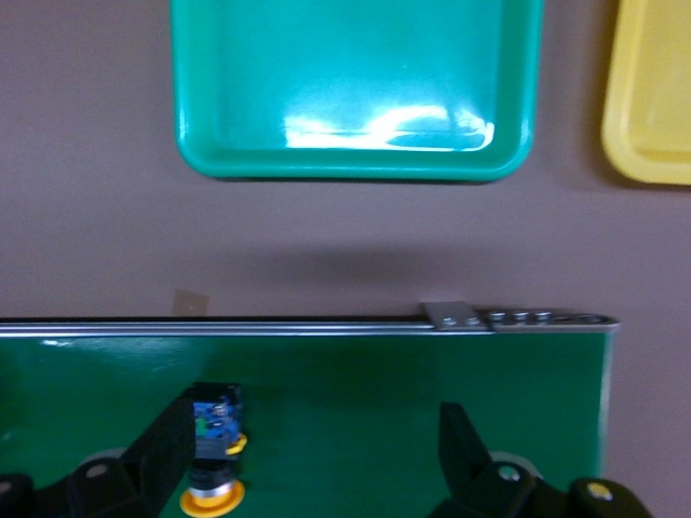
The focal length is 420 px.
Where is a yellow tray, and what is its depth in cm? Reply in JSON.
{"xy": [646, 124], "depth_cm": 29.9}
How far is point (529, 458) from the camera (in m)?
0.273
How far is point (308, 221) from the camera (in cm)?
32.6
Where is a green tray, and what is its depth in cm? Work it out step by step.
Location: (300, 89)
Edges: (174, 90), (534, 90)
Size in pixels = 534 - 174 = 360 px
Actual size ≈ 25.1 cm
Depth = focal length * actual size / size in pixels = 420 * 25.1 / 360 = 29.3 cm
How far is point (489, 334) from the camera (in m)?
0.261
